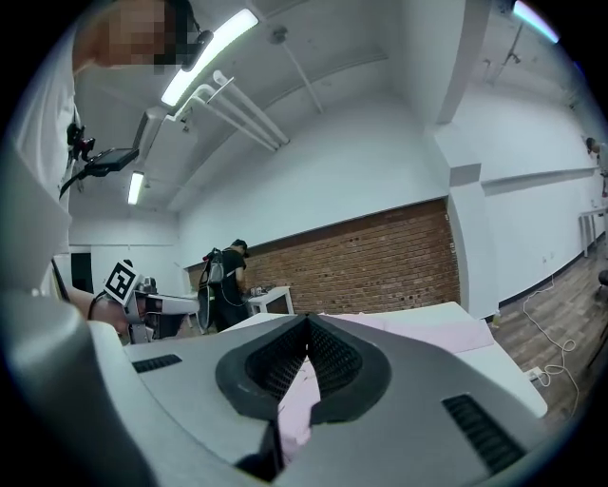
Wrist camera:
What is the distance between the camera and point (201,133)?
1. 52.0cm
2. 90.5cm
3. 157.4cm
3.
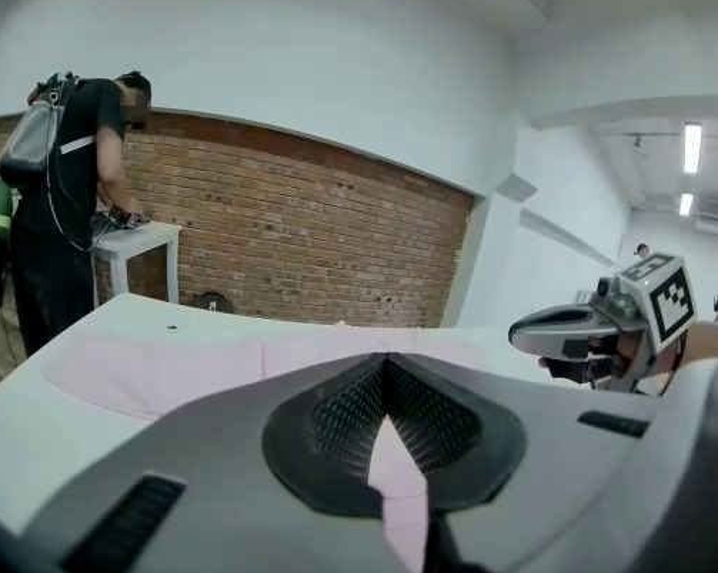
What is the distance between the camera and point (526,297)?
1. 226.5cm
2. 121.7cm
1.
